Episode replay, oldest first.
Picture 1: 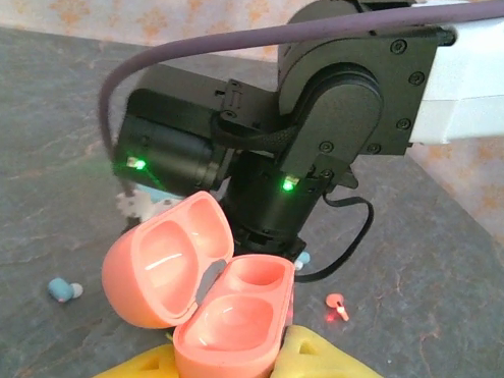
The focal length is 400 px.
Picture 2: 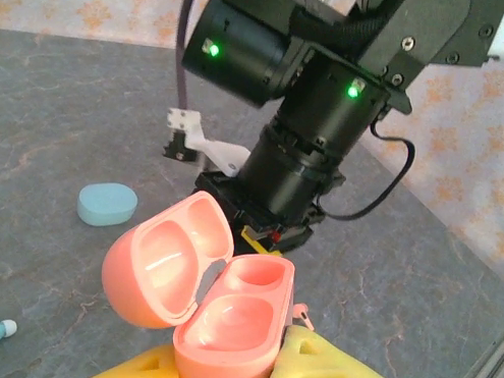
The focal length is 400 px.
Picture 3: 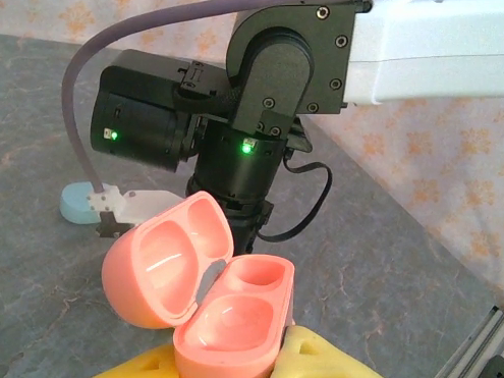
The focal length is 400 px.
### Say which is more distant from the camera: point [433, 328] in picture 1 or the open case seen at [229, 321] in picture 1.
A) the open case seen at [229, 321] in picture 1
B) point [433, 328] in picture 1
B

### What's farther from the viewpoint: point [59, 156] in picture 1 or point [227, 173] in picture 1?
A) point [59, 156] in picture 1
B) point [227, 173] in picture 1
A

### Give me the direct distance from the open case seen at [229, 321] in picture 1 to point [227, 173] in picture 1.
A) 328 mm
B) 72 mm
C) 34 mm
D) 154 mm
D

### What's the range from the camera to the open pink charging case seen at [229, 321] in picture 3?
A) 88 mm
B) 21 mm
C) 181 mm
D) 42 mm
A

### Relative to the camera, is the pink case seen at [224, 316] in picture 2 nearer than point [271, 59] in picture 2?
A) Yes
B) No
A

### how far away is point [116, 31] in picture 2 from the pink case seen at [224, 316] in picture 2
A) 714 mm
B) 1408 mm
A

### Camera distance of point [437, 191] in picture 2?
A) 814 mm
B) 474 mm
A

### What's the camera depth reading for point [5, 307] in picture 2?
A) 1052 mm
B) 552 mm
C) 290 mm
C

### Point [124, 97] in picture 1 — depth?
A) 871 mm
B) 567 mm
B

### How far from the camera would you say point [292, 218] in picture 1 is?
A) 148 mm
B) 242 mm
B

